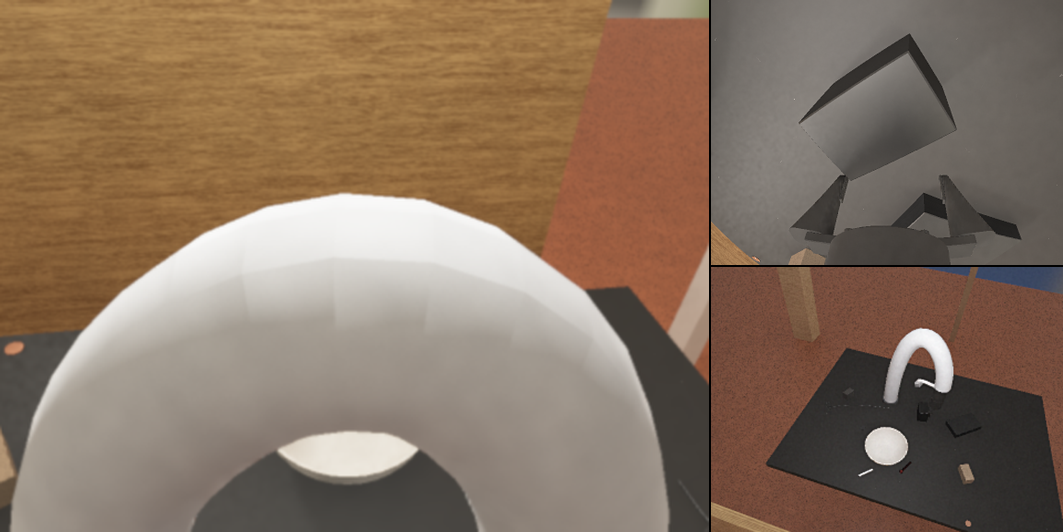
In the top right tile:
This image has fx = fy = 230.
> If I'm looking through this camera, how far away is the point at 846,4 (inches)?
6.0 inches
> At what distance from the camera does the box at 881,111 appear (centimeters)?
11.8 centimeters
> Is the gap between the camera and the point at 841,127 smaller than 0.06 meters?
Nope
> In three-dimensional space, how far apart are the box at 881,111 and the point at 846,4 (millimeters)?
97 millimeters
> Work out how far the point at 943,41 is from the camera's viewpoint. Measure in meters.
0.160 meters
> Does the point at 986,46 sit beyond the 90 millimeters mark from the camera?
Yep
